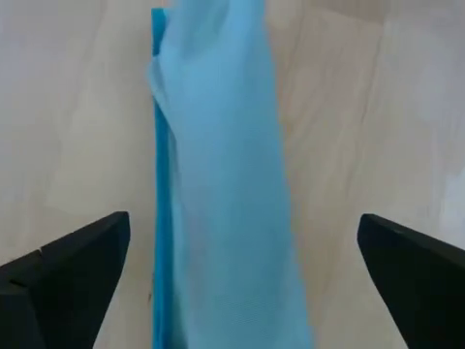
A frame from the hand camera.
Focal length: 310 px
**Question:** Along the approach direction, how far must the gripper still advance to reach the blue roll seen at <228, 174>? [m] A rough figure will do.
**Answer:** 0.05 m.

